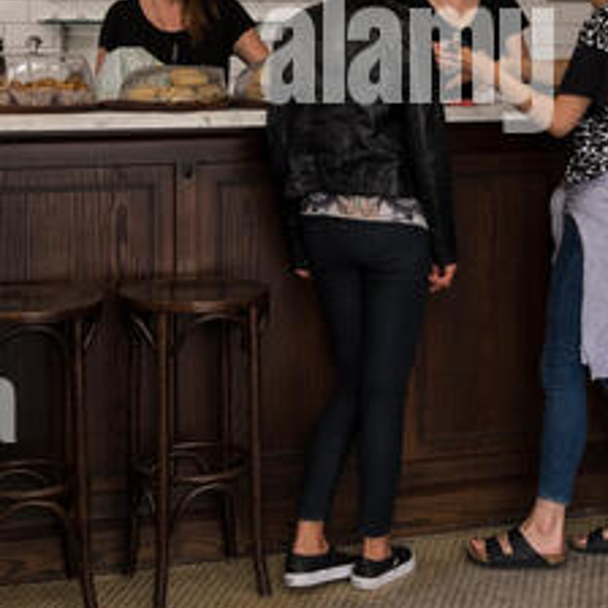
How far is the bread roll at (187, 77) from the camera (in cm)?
384.9
